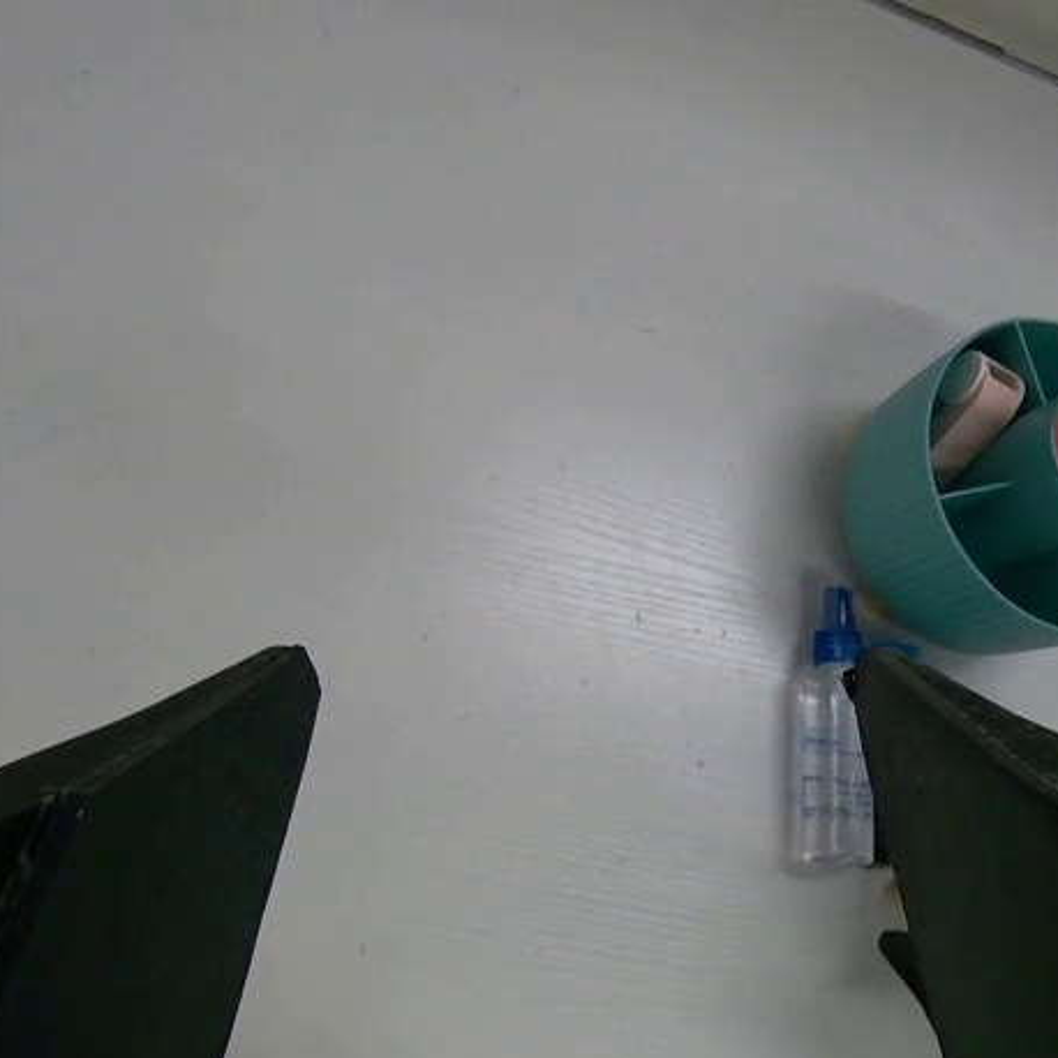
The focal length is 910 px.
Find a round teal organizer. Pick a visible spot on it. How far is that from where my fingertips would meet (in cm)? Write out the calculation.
Where the fingertips would meet: at (583, 666), depth ≈ 14.9 cm
Round teal organizer: at (1036, 555), depth ≈ 41.3 cm
Forward = object depth − fingertip depth = 41.3 − 14.9 = 26.4 cm
Right of the fingertips ≈ 19.8 cm
Down from the fingertips ≈ -2.2 cm
Total distance = √(forward² + right² + down²) = √(26.4² + 19.8² + (-2.2)²) = 33.1 cm
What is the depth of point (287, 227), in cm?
41.2
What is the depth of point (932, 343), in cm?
50.7
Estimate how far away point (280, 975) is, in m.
0.34
